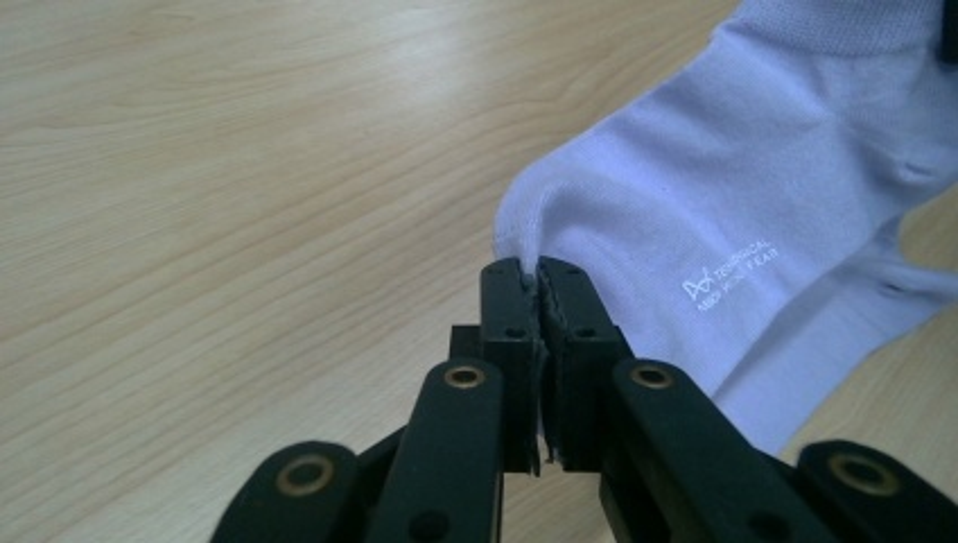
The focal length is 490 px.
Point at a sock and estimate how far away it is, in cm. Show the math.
Location: (724, 191)
Endpoints: (674, 78), (837, 263)
Apparent span = sqrt((837 - 674)^2 + (263 - 78)^2) = 247 px
Real span: about 8.0 cm
Depth = focal length * real span / apparent span = 490 * 8.0 / 247 = 15.9 cm
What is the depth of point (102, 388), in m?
0.17
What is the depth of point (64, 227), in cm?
19.8
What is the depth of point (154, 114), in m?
0.23
